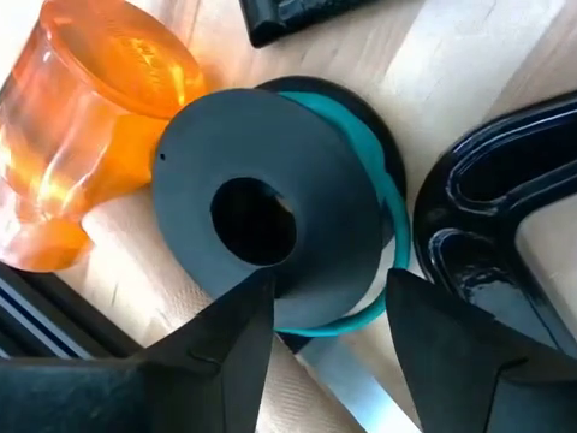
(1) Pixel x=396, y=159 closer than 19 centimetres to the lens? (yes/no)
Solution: yes
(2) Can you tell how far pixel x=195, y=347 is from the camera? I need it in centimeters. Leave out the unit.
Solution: 6.3
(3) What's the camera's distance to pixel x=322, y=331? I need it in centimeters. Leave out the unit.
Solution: 12.6
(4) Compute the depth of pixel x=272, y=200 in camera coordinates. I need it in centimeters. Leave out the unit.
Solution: 11.3
